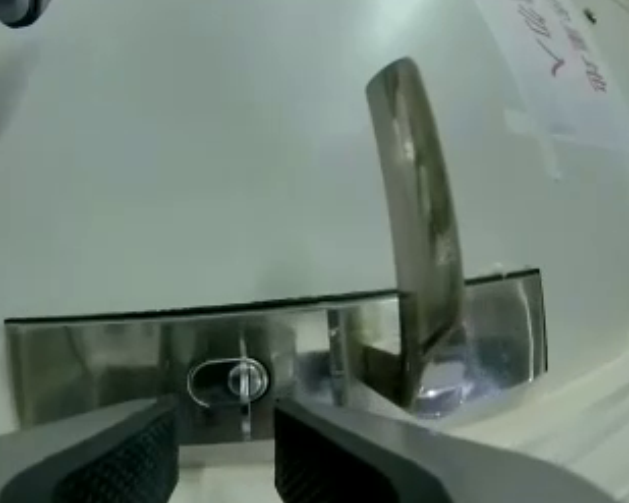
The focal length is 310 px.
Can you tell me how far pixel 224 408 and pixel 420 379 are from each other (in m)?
0.087

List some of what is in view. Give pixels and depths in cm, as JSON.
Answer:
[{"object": "small key", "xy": [233, 379], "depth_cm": 13.3}, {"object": "lever handle", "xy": [414, 233], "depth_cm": 10.5}, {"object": "steel lock plate", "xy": [80, 353], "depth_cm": 11.7}]

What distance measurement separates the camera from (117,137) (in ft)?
0.483

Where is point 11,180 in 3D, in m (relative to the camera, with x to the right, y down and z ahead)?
(-0.179, -0.046, 0.126)

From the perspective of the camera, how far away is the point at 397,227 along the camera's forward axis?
111mm

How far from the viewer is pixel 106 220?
0.455 ft

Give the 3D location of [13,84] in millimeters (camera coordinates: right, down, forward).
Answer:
(-199, -122, 131)

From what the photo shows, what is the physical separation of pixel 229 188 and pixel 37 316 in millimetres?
129

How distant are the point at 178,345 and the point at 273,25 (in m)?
0.211

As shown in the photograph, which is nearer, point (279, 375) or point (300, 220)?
point (279, 375)

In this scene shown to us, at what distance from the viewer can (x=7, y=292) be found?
11.6cm

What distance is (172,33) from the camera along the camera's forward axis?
0.166m

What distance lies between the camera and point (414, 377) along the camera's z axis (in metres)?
0.101

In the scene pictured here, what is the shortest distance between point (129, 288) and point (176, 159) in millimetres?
75

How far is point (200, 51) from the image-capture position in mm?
169

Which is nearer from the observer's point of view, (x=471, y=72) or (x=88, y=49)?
(x=88, y=49)

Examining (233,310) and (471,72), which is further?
(471,72)

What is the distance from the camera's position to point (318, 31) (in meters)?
0.192
